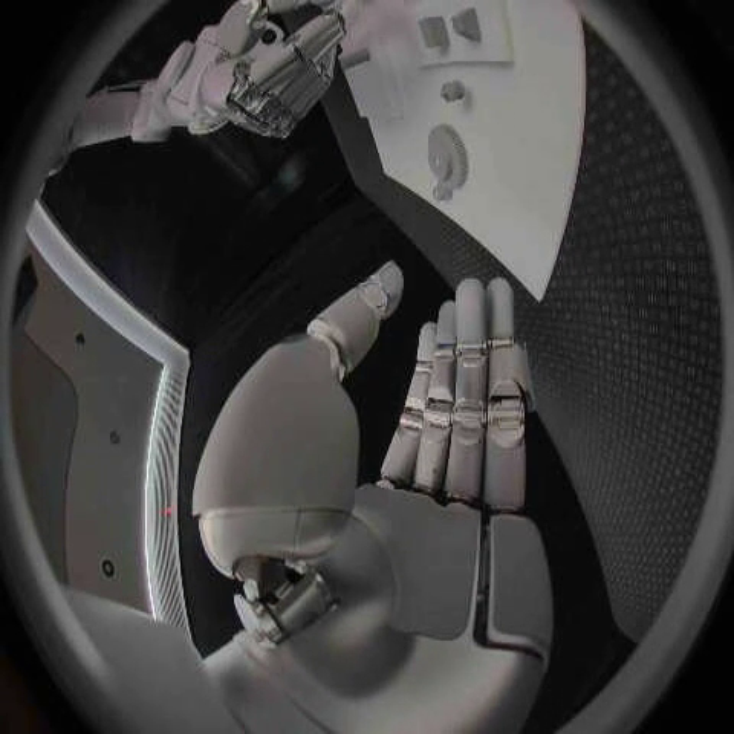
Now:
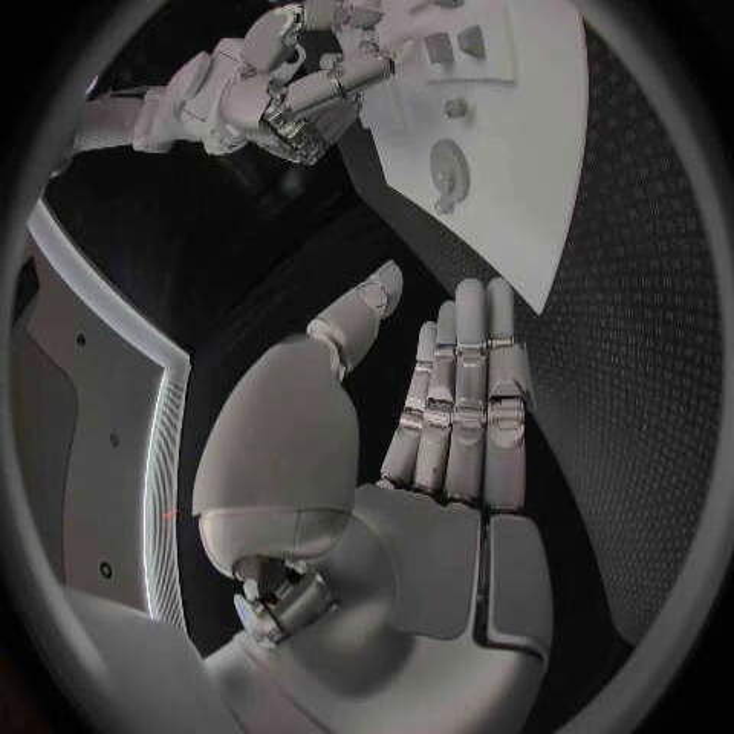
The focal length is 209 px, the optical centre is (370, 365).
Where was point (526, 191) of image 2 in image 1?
[525, 175]
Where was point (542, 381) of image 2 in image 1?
[542, 370]
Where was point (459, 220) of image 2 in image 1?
[457, 207]
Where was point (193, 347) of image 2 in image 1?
[192, 344]
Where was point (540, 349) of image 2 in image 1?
[541, 337]
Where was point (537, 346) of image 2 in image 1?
[537, 334]
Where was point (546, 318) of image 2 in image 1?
[547, 305]
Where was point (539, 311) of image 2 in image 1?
[539, 297]
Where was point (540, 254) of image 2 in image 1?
[540, 239]
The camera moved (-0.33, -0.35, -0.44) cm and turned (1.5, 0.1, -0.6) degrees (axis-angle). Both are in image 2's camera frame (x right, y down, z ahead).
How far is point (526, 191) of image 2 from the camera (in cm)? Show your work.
Same point in image 1: (525, 175)
Lens distortion: too large to triangulate
Depth by eye ≈ 12.0 cm
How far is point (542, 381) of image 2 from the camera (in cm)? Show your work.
Same point in image 1: (542, 370)
Lens distortion: too large to triangulate
Depth by eye ≈ 21.6 cm
